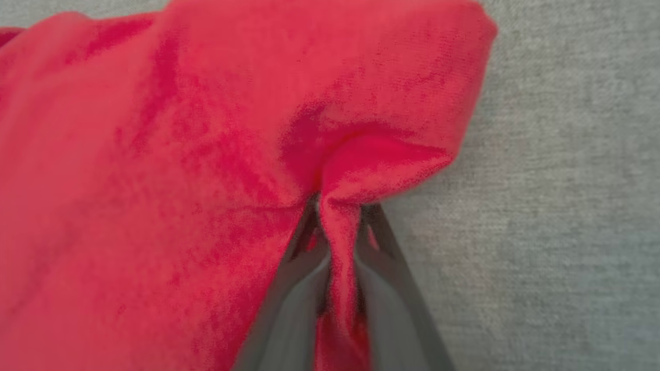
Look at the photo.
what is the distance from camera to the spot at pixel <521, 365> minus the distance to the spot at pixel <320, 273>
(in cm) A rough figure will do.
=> by 2 centimeters
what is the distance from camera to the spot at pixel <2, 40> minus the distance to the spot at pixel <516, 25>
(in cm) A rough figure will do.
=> by 3 centimeters
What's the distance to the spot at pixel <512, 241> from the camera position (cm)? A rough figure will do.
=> 10 centimeters from the camera.
